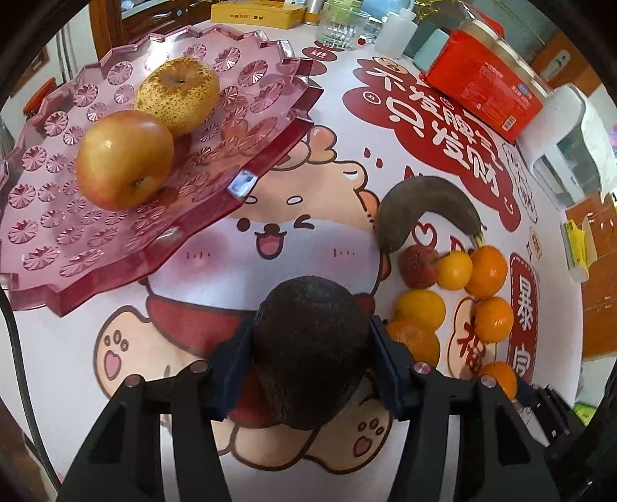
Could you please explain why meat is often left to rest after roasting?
Resting helps the meat hold on to more of its juices when it is cut.
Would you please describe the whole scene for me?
A black gripper is holding a dark, rough, rounded object above a table with a cartoon animal printed on it. A pink glass-like bowl with two fruits sits on the left, and a dark banana-shaped item and several small orange and yellow fruits lie on the right. A red package and other household items are toward the back.
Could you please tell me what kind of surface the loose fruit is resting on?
A table with a printed cartoon cover
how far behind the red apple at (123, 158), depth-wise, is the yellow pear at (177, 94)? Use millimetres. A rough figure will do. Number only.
25
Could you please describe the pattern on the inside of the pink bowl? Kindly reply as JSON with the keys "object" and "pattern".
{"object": "pink bowl", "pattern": "repeated round, ridged motifs"}
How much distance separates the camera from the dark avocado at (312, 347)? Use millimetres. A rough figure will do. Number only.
86
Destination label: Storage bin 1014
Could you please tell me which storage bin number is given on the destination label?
Storage bin 1014
